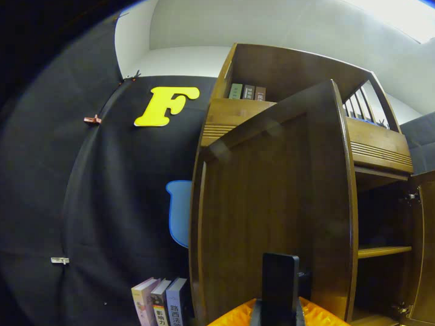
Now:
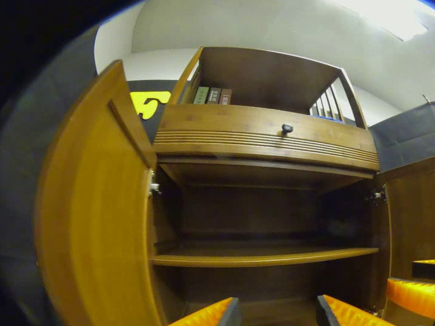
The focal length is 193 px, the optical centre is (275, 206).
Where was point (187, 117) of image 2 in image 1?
[233, 112]
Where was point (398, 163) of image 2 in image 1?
[421, 166]
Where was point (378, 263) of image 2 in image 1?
[410, 261]
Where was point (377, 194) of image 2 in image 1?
[412, 196]
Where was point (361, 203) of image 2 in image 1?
[395, 204]
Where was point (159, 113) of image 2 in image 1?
[191, 108]
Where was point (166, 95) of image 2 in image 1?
[195, 91]
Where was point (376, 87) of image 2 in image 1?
[395, 89]
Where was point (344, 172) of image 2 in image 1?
[383, 174]
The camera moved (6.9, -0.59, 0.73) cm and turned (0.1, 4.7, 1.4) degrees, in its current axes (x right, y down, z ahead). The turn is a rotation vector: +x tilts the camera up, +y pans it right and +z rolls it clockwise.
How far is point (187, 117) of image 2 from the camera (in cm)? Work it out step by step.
Match in image 1: (233, 112)
Lens distortion: too large to triangulate
Depth ~ 35.4 cm
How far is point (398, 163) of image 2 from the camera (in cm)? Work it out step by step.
Match in image 1: (421, 166)
Lens distortion: too large to triangulate
Depth ~ 111.1 cm
